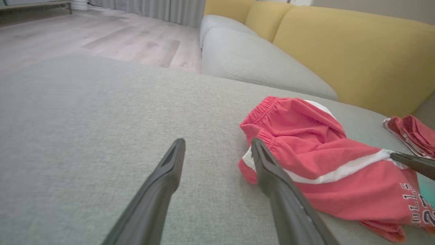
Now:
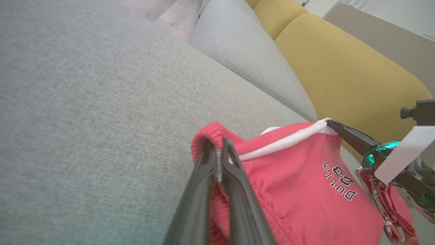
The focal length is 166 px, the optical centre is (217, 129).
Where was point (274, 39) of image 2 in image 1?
[272, 41]
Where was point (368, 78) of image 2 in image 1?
[370, 40]
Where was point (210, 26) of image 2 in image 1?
[213, 54]
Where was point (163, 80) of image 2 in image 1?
[198, 100]
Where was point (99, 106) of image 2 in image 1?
[173, 121]
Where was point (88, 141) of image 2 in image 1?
[176, 137]
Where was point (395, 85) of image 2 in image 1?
[397, 37]
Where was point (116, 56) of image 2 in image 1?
[169, 96]
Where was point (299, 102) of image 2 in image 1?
[312, 86]
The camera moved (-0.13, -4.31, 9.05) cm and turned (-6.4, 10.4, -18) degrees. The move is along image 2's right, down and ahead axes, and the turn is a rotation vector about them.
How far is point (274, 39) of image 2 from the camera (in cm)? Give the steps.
In image 1: (272, 41)
Lens distortion: small
Without the rotation = (272, 41) rotated by (6.4, -10.4, 18) degrees = (270, 39)
Parallax in x = 270 - 274 = -4 px, too small to triangulate
Estimated depth ≈ 146.5 cm
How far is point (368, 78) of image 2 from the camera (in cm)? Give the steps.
In image 1: (370, 40)
Lens distortion: too large to triangulate
Estimated depth ≈ 63.8 cm
